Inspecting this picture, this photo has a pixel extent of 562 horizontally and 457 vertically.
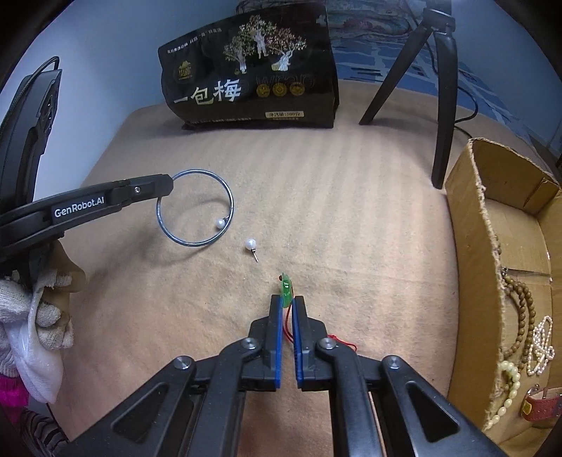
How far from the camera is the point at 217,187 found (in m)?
0.209

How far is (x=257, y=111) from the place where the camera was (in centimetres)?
22.4

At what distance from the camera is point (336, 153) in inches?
7.95

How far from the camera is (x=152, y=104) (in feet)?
1.488

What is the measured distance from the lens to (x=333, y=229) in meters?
0.164

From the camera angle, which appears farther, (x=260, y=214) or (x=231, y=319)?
(x=260, y=214)

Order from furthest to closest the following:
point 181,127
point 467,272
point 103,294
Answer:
point 181,127
point 103,294
point 467,272

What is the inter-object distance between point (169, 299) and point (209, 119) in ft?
0.782

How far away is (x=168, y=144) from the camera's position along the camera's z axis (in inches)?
11.08

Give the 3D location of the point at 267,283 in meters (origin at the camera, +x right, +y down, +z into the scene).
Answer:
(-0.012, 0.028, 0.155)

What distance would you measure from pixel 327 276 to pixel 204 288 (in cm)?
9.5

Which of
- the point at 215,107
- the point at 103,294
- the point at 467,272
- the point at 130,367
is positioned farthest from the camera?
the point at 215,107

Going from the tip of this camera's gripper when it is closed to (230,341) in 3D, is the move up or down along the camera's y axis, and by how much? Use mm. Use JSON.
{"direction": "down", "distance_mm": 33}

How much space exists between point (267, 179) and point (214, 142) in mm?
115

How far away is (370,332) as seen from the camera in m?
0.125

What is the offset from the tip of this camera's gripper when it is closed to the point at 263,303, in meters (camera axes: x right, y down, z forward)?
(-0.015, 0.005, 0.019)

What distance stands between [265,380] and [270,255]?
0.107 meters

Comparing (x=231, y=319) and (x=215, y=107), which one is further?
(x=215, y=107)

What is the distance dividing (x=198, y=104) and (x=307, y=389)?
0.314 meters

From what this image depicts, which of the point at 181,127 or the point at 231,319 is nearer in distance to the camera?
the point at 231,319

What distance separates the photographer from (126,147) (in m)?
0.329

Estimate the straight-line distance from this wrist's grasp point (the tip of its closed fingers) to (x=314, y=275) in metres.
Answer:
0.033

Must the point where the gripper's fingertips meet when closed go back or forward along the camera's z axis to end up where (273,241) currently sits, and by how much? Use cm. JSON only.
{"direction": "forward", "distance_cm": 4.0}

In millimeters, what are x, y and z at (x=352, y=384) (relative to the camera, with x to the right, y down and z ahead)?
(22, 44, 55)

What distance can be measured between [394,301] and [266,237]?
10.8 centimetres

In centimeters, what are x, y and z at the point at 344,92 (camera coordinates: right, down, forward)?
(9.3, -23.0, 26.0)

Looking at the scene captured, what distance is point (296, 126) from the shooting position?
23.5 centimetres
